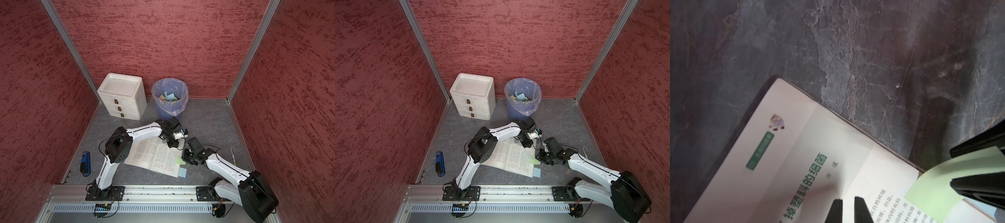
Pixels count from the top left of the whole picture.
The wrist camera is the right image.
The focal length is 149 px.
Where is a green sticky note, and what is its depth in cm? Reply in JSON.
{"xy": [935, 196], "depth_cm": 13.6}
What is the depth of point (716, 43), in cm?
9.4
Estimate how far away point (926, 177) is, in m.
0.13
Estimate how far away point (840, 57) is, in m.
0.11
